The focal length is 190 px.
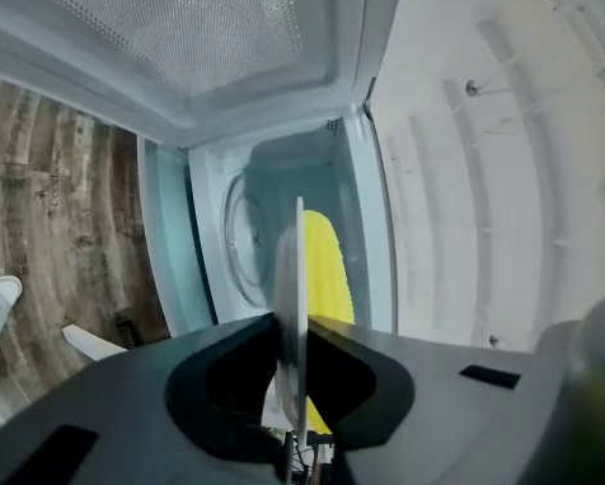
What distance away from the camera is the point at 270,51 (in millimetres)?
94

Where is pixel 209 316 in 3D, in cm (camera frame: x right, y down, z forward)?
(-12.8, 10.5, 24.4)

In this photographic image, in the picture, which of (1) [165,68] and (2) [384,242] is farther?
(2) [384,242]

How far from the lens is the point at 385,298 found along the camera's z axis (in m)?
0.217

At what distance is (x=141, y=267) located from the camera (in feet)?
2.659

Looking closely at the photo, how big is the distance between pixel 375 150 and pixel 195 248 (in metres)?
0.255

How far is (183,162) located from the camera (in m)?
0.217

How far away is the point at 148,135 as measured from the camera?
14.7 cm

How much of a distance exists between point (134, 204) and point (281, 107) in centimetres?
105.9

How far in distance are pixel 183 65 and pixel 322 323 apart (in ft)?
0.614

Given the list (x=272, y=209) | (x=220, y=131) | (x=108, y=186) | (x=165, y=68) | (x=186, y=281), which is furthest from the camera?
(x=108, y=186)

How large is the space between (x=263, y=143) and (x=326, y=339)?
0.287m

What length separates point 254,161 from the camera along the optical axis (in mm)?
327

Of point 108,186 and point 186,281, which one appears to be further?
point 108,186

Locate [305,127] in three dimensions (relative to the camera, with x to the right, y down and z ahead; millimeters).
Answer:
(6, -138, 208)

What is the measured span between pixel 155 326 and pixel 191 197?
3.379 ft

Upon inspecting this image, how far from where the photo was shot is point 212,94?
12.6 cm

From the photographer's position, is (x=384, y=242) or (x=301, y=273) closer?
(x=301, y=273)

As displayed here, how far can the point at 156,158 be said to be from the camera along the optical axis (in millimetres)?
183

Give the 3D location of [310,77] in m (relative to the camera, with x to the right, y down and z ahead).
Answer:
(0.009, -0.137, 0.127)

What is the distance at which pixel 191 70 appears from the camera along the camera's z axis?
93 mm

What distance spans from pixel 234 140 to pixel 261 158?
128 mm

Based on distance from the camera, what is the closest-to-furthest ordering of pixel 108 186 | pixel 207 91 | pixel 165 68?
pixel 165 68
pixel 207 91
pixel 108 186
